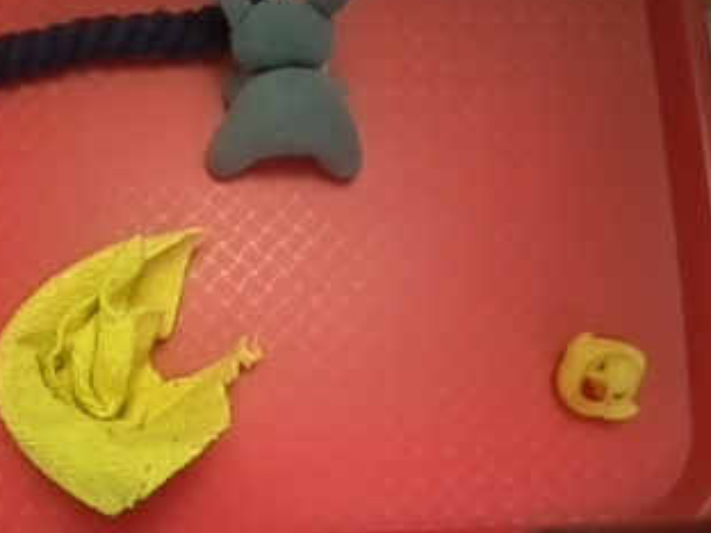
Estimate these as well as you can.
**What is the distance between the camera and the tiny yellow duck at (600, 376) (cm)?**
Around 31.2 cm.

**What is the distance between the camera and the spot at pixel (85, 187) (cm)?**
Around 29.7 cm.

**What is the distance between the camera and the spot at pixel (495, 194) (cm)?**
Around 33.1 cm.

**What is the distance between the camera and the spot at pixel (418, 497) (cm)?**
Around 29.6 cm.

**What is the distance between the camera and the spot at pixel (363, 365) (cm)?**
Around 30.4 cm.

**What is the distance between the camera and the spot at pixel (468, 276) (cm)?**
Around 32.1 cm.

